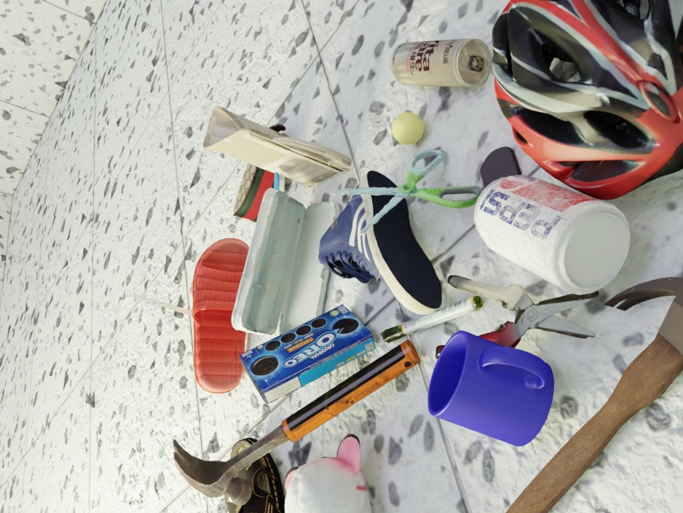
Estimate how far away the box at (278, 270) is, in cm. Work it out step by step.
Edges: (298, 200), (266, 335)
Physical size parallel to the image plane ≈ 19.5 cm
Size in the image = √((298 - 266)² + (335 - 200)²) = 139 px
Focal length ≈ 670 px
Distance = focal length × physical size / size in the image = 670 × 19.5 / 139 = 94.0 cm
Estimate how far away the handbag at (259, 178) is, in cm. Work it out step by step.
Edges: (280, 124), (247, 219)
Physical size parallel to the image plane ≈ 16.8 cm
Size in the image = √((280 - 247)² + (219 - 124)²) = 101 px
Distance = focal length × physical size / size in the image = 670 × 16.8 / 101 = 111.4 cm
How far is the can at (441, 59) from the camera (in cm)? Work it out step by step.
Edges: (390, 62), (491, 62)
Physical size parallel to the image plane ≈ 12.3 cm
Size in the image = 491 - 390 = 101 px
Distance = focal length × physical size / size in the image = 670 × 12.3 / 101 = 81.6 cm
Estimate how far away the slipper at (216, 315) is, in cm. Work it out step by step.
Edges: (222, 239), (217, 393)
Physical size parallel to the image plane ≈ 23.9 cm
Size in the image = √((222 - 217)² + (393 - 239)²) = 154 px
Distance = focal length × physical size / size in the image = 670 × 23.9 / 154 = 104.0 cm
